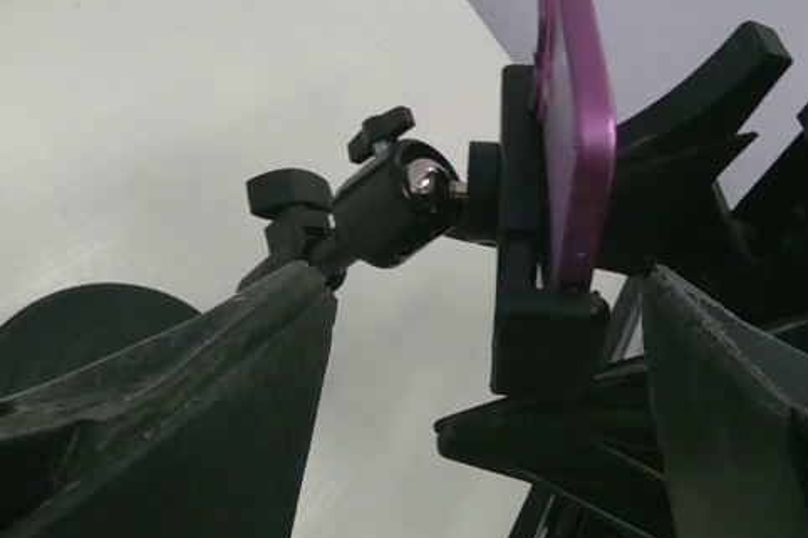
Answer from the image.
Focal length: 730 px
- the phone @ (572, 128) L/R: right
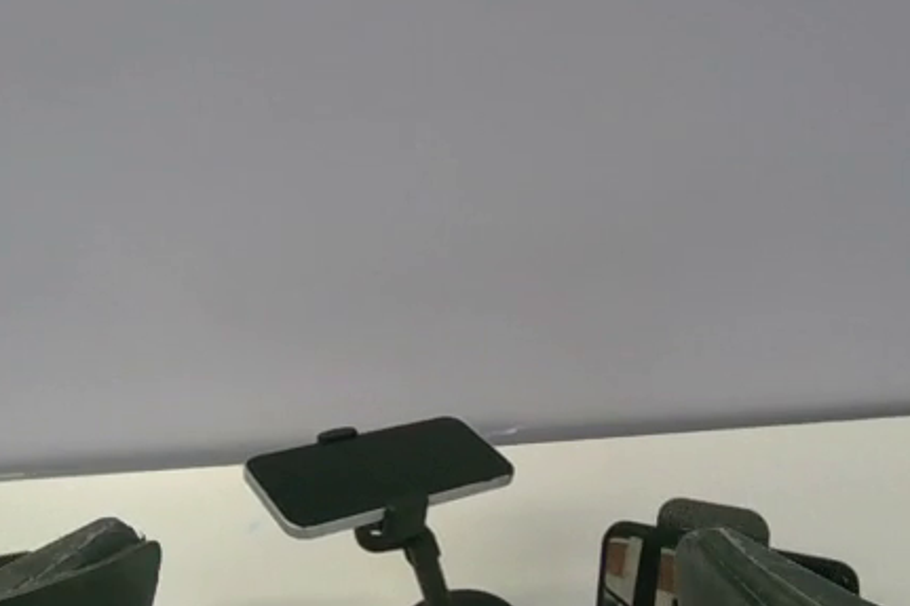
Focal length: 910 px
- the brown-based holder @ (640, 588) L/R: right
